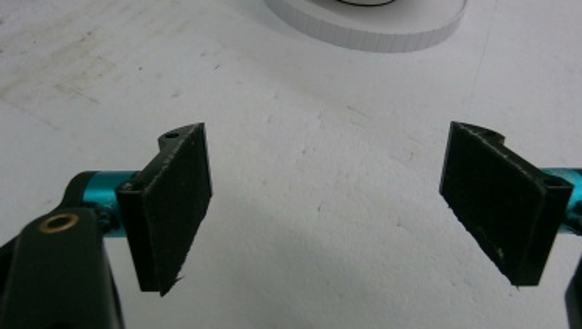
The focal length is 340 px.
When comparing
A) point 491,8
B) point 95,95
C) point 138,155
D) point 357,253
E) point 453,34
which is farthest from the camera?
point 491,8

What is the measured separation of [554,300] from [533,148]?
0.287 ft

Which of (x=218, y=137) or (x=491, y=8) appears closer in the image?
(x=218, y=137)

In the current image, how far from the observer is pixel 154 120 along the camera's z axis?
178 mm

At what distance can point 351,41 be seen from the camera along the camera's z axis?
0.224 m

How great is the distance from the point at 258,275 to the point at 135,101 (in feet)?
0.382

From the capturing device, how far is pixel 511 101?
210mm

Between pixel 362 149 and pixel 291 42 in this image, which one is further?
pixel 291 42

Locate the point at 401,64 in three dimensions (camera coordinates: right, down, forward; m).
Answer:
(0.073, -0.067, 0.222)

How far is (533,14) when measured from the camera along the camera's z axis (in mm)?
278

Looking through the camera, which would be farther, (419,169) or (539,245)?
(419,169)

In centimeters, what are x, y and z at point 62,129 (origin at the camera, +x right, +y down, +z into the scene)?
(-11.4, -1.7, 17.0)

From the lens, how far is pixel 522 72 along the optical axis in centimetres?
23.0

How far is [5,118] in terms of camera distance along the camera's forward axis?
171 millimetres

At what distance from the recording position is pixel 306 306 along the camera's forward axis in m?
0.131

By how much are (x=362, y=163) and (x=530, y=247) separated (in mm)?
102

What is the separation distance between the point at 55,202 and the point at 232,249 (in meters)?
0.080

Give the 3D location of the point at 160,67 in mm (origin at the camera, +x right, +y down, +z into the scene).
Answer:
(-77, -58, 201)

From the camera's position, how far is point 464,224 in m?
0.097

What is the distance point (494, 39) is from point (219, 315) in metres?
0.266

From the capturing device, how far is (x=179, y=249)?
8.8cm

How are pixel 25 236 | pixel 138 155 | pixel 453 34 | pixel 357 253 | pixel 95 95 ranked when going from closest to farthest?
pixel 25 236 < pixel 357 253 < pixel 138 155 < pixel 95 95 < pixel 453 34

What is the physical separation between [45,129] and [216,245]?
10.8 centimetres
